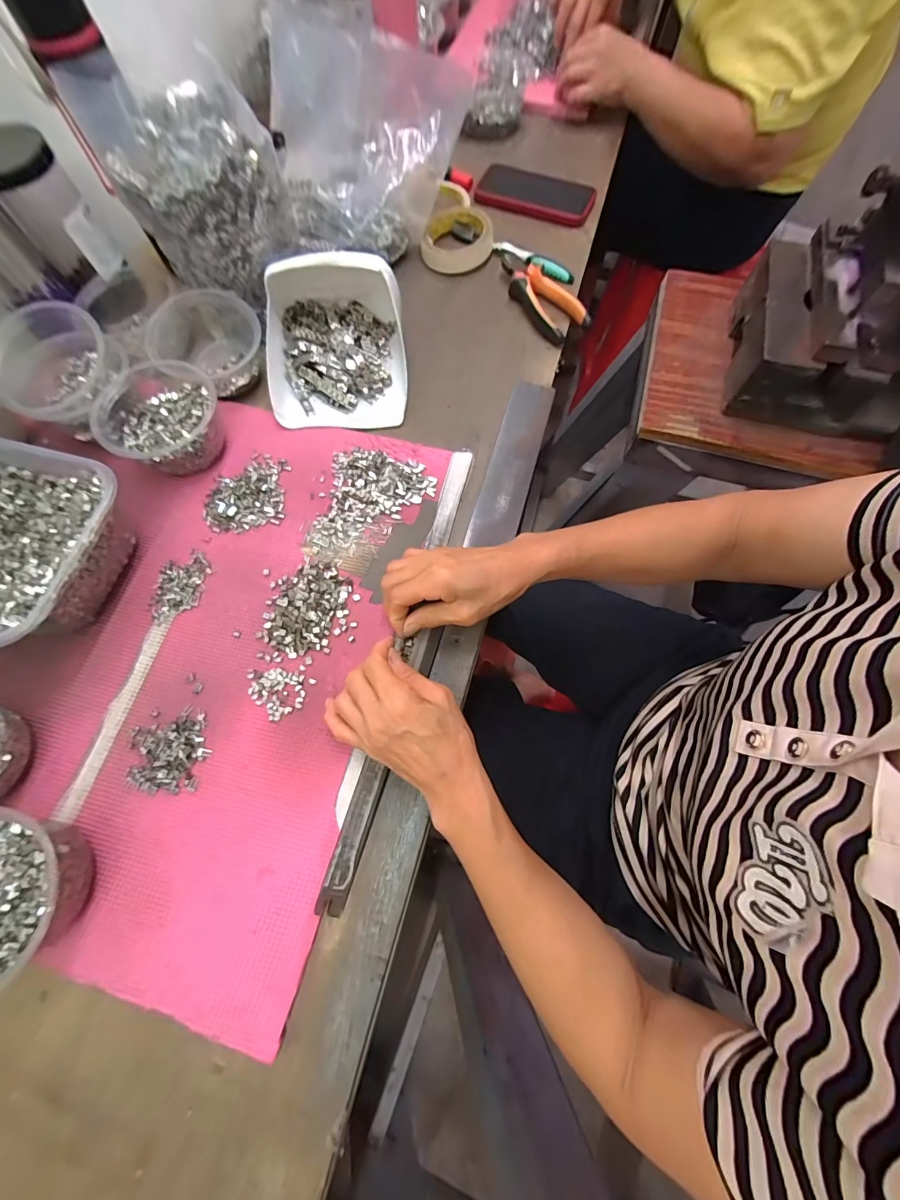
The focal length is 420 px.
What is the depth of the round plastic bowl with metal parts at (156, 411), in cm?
43.5
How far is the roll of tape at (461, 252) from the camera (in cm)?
56.6
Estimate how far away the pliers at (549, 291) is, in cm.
53.2
